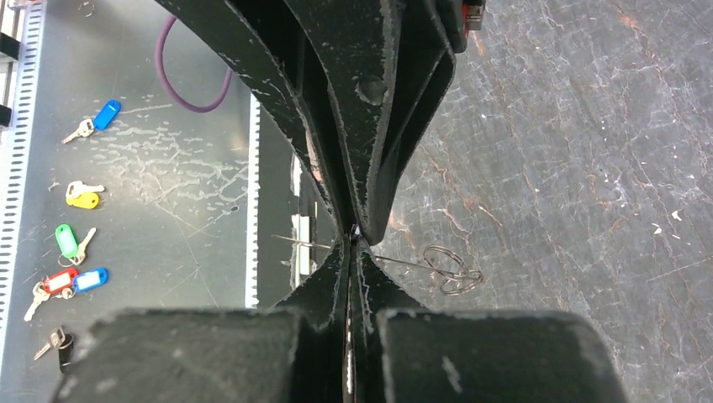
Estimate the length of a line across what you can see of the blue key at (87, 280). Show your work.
True size ≈ 4.6 cm
Edges: (73, 286), (107, 273)
Size in pixels = √((107 − 73)² + (286 − 273)²) = 36 px
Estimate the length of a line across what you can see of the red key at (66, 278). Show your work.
True size ≈ 4.7 cm
Edges: (45, 288), (78, 273)
Size in pixels = √((78 − 45)² + (288 − 273)²) = 36 px
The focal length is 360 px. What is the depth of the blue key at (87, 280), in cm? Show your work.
Distance from the camera = focal length × true size / size in pixels = 360 × 4.6 / 36 = 46.0 cm
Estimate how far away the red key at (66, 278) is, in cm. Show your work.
Distance from the camera = focal length × true size / size in pixels = 360 × 4.7 / 36 = 47.0 cm
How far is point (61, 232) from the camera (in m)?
0.484
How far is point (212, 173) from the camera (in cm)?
46.9
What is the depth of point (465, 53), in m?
0.444
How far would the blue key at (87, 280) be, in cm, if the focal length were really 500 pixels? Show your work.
Distance from the camera = focal length × true size / size in pixels = 500 × 4.6 / 36 = 63.9 cm
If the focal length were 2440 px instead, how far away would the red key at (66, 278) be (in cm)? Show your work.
Distance from the camera = focal length × true size / size in pixels = 2440 × 4.7 / 36 = 318.6 cm
